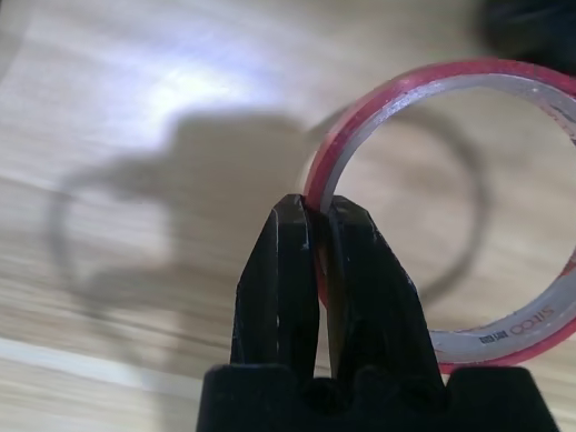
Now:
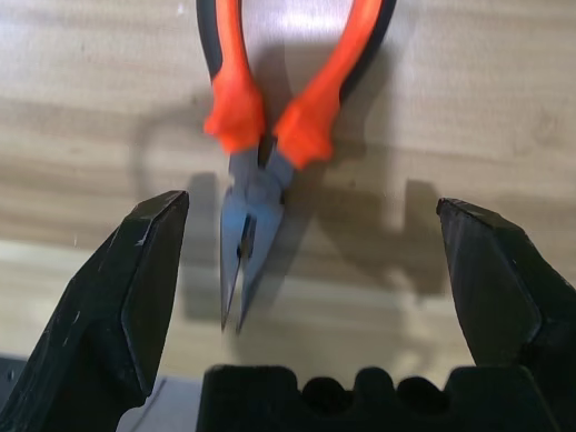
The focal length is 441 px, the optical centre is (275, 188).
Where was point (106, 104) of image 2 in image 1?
out of view
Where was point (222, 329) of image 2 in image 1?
out of view
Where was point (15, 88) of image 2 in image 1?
out of view
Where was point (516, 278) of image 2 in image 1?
on the gripper
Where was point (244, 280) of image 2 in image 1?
out of view
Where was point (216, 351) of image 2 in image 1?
out of view
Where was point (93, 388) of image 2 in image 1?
on the gripper
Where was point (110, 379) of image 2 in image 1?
on the gripper
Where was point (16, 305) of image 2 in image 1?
out of view
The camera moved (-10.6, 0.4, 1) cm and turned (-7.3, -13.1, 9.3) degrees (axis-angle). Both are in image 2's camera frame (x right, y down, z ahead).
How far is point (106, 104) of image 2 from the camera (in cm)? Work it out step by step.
Match in image 1: out of view, so can't triangulate
Depth by eye: about 16.9 cm
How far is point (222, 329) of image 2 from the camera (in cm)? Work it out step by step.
Match in image 1: out of view, so can't triangulate
Depth by eye: about 18.7 cm
